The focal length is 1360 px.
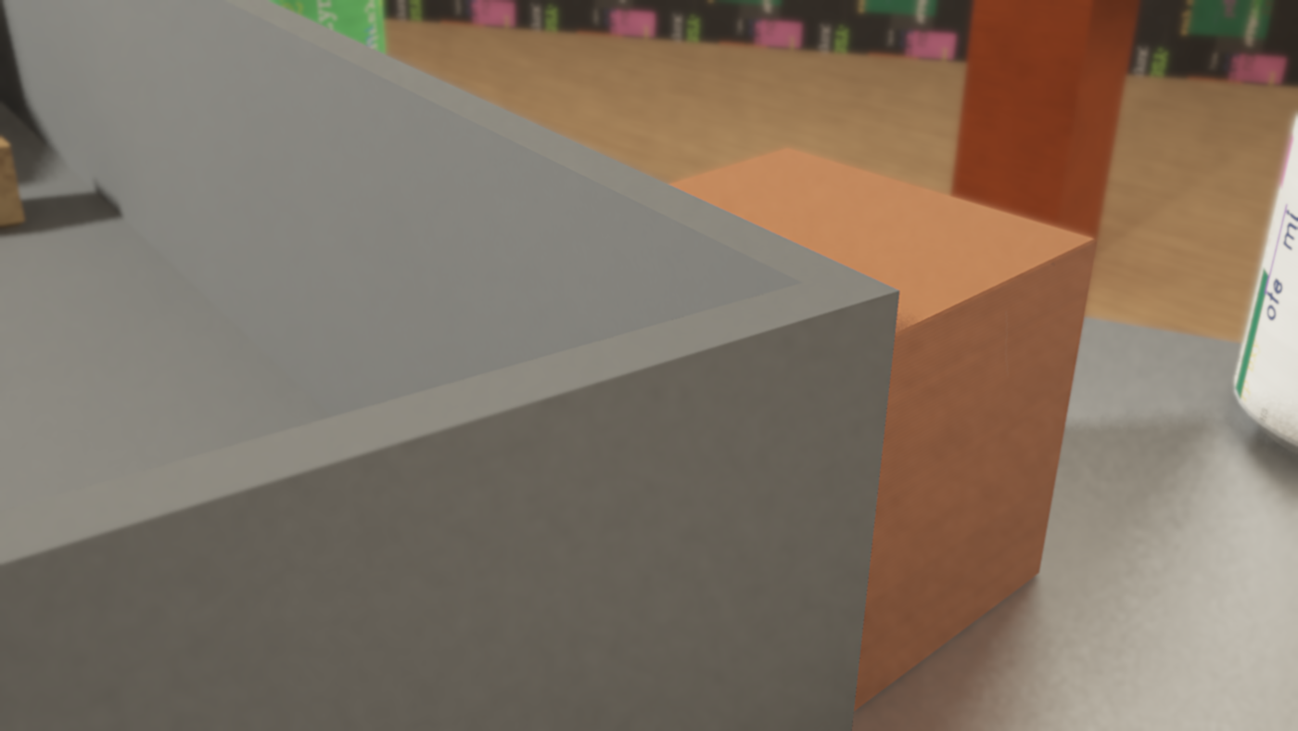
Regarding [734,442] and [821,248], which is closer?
[734,442]

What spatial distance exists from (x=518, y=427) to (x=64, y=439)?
16.7 cm

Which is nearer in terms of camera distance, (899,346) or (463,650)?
(463,650)

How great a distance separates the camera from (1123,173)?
2.396 m

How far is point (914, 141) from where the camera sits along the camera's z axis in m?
2.542

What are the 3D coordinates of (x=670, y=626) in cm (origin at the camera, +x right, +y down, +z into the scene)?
(0.2, 2.5, 13.2)

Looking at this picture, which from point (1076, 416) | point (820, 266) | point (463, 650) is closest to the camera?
point (463, 650)

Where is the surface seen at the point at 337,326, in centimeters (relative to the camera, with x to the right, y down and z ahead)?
(-5.6, -0.7, 24.3)

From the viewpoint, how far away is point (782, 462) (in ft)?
0.435

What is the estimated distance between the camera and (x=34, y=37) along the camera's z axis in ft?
1.253

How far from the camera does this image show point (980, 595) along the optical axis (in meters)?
0.207

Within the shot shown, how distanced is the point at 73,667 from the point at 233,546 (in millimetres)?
13

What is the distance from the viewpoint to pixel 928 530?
18.7cm

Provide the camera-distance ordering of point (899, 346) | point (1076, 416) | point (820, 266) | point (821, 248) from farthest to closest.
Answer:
1. point (1076, 416)
2. point (821, 248)
3. point (899, 346)
4. point (820, 266)

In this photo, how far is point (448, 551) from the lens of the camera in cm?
11.2

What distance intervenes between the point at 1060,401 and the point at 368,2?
0.269 m

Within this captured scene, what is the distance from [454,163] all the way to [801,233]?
50mm

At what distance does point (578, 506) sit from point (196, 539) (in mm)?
34

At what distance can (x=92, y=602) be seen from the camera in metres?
0.094

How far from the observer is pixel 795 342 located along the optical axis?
0.417 ft

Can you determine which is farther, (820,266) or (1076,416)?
(1076,416)

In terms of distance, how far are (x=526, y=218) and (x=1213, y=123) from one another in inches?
109.89

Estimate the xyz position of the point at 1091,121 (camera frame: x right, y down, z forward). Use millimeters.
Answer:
(611, -336, 1878)
